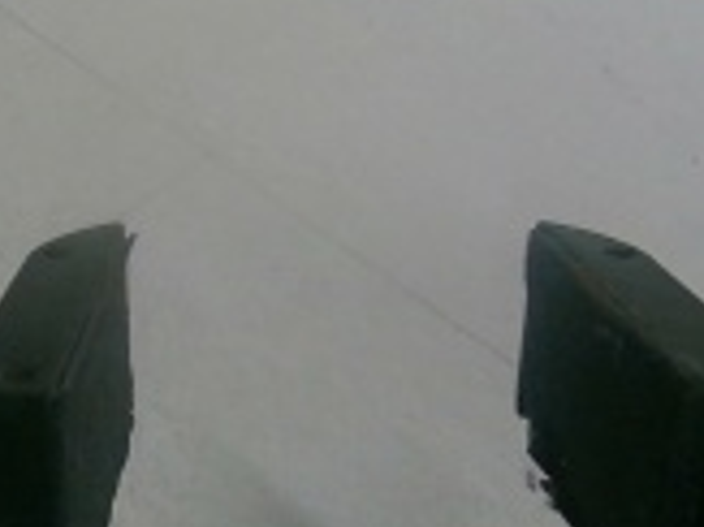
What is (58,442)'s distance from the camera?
0.231 feet

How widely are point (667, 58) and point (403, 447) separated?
12.7 centimetres

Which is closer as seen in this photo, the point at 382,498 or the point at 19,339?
the point at 19,339

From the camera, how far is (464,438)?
157 millimetres

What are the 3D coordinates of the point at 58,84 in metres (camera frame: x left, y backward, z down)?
(0.064, -0.197, -0.039)

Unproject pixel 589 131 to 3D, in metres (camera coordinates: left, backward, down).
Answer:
(-0.051, -0.210, -0.029)

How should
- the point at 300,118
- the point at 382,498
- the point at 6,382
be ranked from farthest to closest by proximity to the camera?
the point at 300,118, the point at 382,498, the point at 6,382

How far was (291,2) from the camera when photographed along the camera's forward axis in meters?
0.226

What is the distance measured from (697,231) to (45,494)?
156 mm

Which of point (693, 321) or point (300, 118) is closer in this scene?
point (693, 321)

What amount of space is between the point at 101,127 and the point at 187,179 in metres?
0.023

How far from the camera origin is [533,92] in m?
0.216

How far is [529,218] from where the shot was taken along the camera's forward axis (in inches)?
7.51

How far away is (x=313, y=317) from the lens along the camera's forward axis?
16.7cm

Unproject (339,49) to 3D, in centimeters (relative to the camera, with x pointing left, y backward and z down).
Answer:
(0.3, -21.7, -4.9)

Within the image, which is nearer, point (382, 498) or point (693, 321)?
point (693, 321)

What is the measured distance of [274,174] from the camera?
0.189 m

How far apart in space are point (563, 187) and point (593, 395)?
11.6 cm

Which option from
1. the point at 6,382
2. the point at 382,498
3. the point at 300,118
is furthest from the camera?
the point at 300,118

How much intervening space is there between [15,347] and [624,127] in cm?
16.6

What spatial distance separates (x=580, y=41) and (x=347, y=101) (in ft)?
0.208

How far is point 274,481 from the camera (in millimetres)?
146

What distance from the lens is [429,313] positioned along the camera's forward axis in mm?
172
